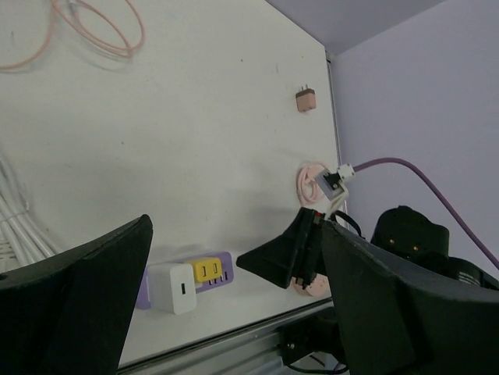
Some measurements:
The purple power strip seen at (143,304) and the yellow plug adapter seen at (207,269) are 0.09 metres apart.
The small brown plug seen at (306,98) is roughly 0.04 metres across.
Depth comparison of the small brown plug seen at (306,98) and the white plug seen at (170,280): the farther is the small brown plug.
